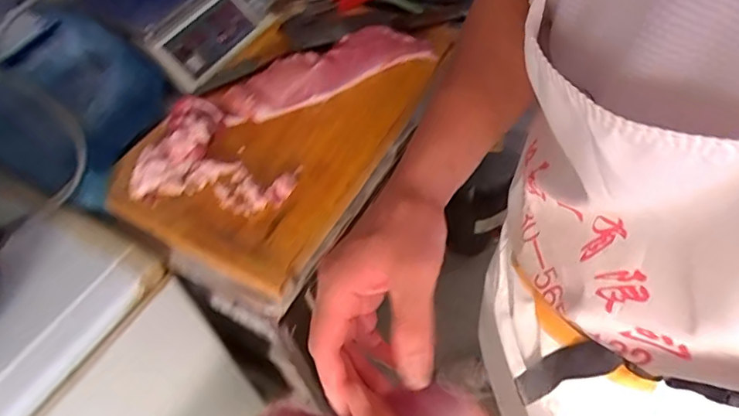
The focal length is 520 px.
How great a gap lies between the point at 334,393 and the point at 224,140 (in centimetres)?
59.6

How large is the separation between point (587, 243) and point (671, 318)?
0.261 ft

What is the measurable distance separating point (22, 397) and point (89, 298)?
0.134 m

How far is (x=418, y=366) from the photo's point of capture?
0.333 meters

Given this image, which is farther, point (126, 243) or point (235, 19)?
point (235, 19)

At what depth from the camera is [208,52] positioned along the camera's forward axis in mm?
1019

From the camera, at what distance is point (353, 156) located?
0.805 metres

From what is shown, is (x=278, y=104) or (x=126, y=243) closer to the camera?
(x=126, y=243)

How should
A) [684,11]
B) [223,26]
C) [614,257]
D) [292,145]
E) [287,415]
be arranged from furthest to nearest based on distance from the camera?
[223,26], [292,145], [287,415], [614,257], [684,11]

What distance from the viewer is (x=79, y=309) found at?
68.6 centimetres

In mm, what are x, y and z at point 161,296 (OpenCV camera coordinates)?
(-304, 129, 759)

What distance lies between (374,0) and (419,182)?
82.3cm

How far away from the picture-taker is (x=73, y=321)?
0.678 metres

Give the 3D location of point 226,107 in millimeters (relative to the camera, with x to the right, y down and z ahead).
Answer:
(-242, -169, 881)

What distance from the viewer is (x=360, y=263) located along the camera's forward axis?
0.344 metres

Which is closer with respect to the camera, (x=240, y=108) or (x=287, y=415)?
(x=287, y=415)

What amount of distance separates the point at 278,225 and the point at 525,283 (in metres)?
0.357

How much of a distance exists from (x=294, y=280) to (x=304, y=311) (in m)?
0.112

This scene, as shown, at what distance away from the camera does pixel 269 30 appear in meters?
1.081

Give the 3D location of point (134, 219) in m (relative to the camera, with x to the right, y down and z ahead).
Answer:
(-0.351, 0.017, 0.778)

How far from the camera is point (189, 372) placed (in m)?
0.957

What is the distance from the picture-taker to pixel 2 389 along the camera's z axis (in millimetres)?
621

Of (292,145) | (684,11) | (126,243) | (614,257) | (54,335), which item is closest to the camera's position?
(684,11)
